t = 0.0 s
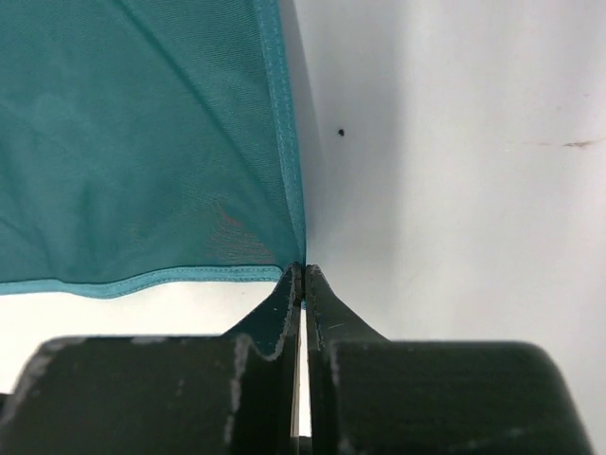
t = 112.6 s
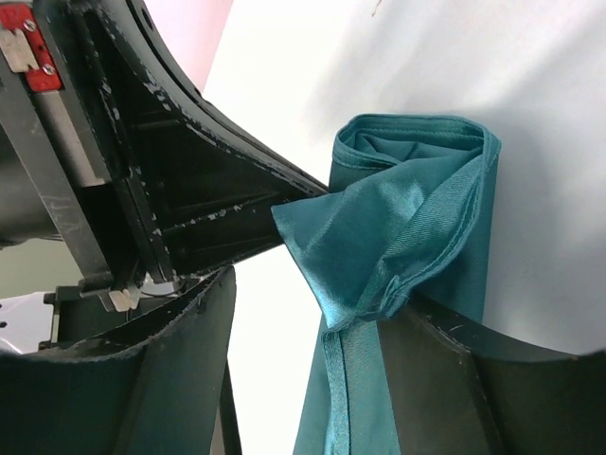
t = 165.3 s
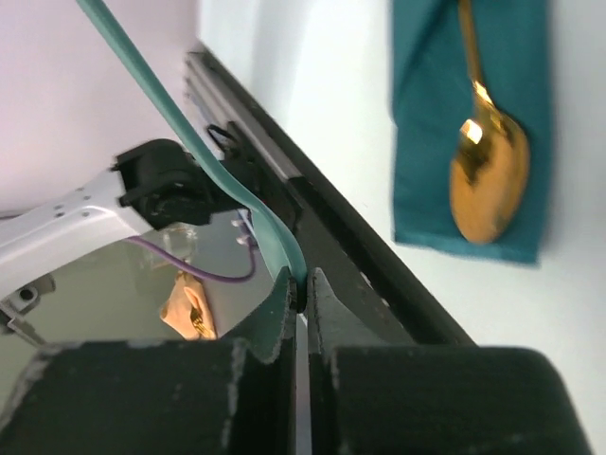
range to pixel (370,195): 29 centimetres.
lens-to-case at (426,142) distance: 22 centimetres.
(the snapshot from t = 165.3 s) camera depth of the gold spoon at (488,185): 18 centimetres.
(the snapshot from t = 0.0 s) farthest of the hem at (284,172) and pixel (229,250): Pixel (229,250).
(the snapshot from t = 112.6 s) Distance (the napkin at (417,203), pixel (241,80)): 32 centimetres.
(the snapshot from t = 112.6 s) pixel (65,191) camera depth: 11 centimetres.
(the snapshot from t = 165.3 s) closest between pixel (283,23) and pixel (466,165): Pixel (466,165).
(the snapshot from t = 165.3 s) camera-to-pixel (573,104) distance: 17 centimetres.
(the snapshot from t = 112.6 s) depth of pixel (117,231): 13 centimetres.
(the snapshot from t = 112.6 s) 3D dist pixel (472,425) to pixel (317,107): 24 centimetres.
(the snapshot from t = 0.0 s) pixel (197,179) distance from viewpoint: 16 centimetres.
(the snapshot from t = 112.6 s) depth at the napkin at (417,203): 13 centimetres.
